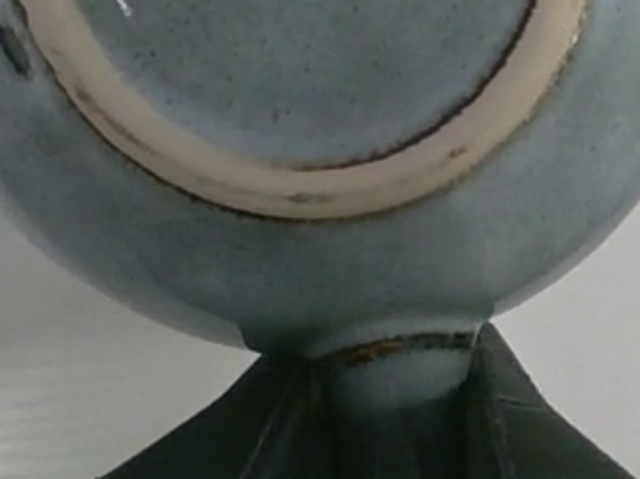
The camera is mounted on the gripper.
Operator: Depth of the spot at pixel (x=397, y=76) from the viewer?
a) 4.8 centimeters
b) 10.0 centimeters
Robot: b
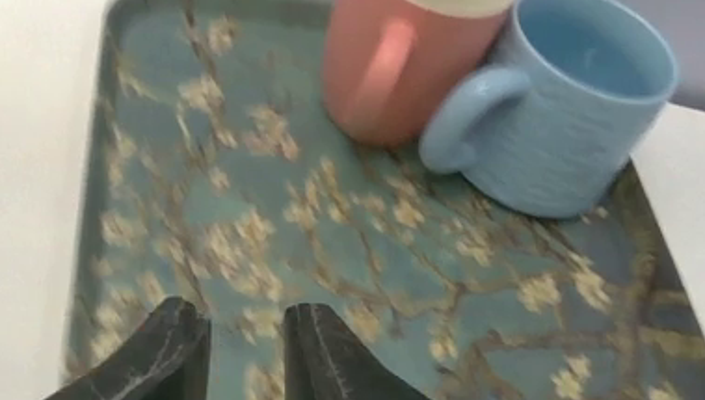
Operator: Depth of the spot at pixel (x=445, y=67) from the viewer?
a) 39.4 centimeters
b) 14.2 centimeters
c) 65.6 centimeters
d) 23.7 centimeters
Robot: a
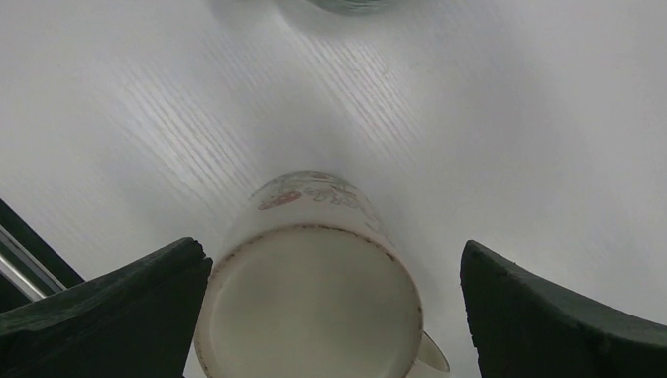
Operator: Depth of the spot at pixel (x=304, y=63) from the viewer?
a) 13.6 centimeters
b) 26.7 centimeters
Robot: b
